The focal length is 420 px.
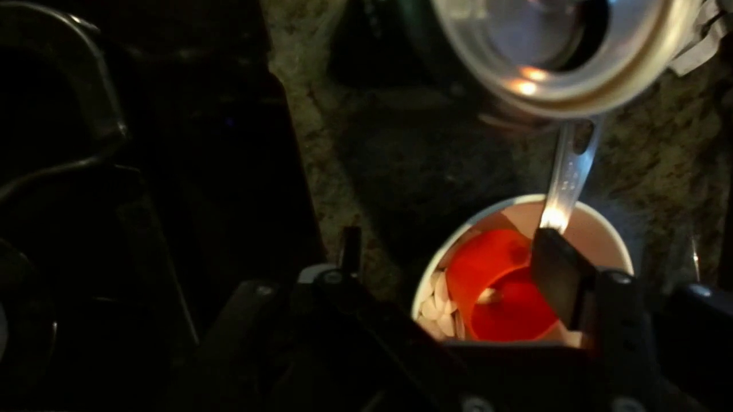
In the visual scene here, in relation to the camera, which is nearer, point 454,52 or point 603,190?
point 454,52

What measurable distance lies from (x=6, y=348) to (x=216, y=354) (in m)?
0.176

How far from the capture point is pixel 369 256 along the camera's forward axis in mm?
248

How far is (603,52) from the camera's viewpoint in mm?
81

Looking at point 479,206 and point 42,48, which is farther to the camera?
point 479,206

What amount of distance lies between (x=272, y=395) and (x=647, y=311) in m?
0.095

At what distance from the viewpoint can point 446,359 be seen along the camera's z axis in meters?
0.080

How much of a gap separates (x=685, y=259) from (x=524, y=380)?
0.957 feet

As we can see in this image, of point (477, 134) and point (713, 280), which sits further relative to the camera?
point (713, 280)

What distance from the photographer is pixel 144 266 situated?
0.597ft

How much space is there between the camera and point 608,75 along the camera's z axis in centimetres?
8.1

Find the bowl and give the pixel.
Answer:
(615, 242)

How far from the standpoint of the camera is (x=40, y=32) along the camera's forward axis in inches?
6.18

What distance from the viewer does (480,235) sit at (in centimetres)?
22.7

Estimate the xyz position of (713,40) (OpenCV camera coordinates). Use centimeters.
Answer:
(20.4, -9.9, 24.9)

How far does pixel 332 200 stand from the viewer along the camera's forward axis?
0.235m

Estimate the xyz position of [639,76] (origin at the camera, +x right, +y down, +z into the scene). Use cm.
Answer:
(5.1, -2.5, 7.9)
